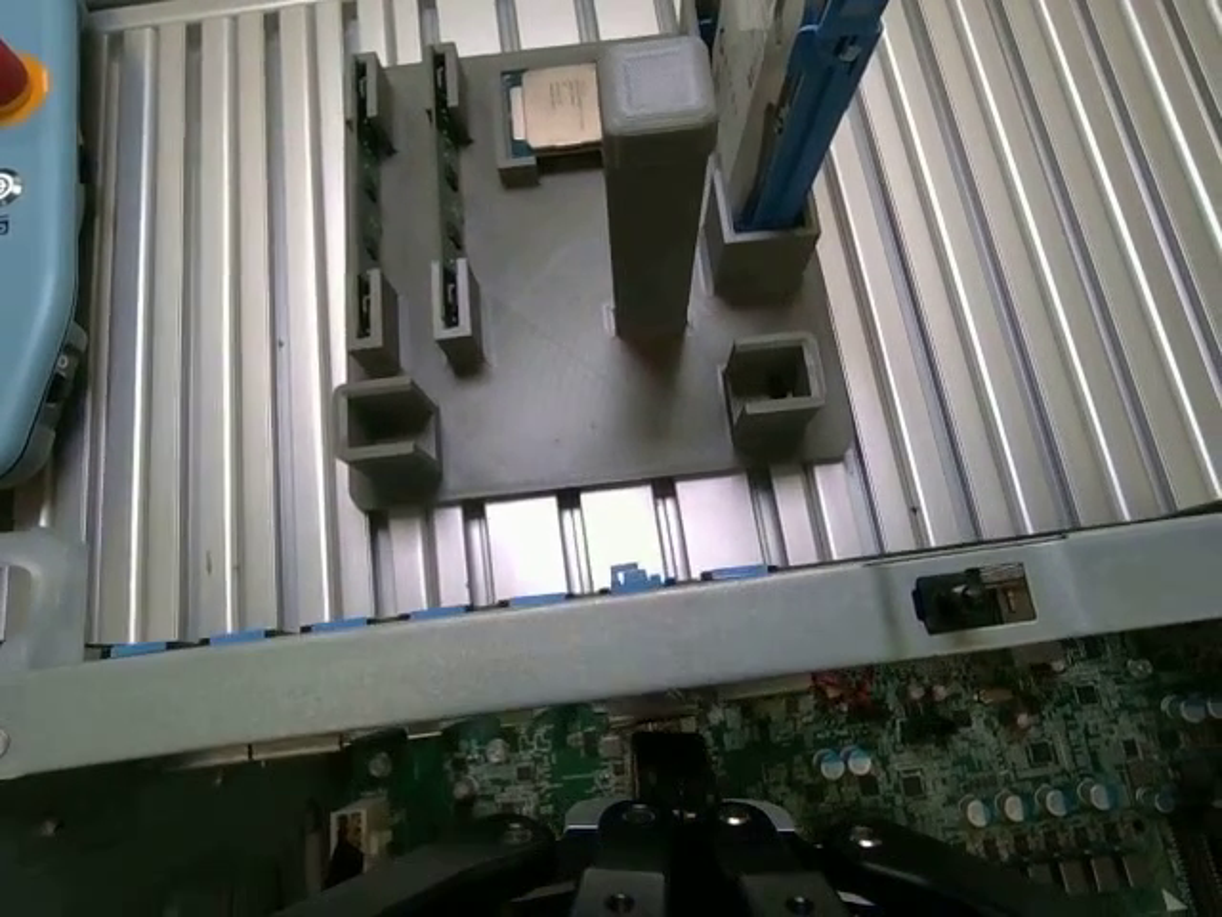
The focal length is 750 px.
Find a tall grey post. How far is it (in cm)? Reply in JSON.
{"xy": [655, 85], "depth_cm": 18.8}
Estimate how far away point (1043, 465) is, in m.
0.308
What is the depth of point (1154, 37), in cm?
36.3
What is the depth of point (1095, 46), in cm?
36.4
